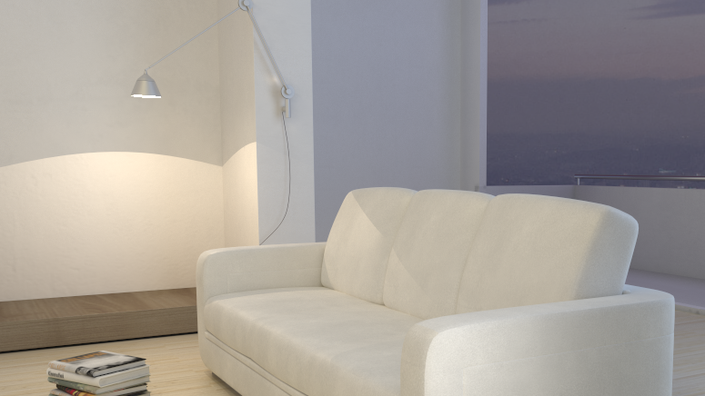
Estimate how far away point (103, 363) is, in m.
3.272
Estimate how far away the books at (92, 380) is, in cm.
328.5
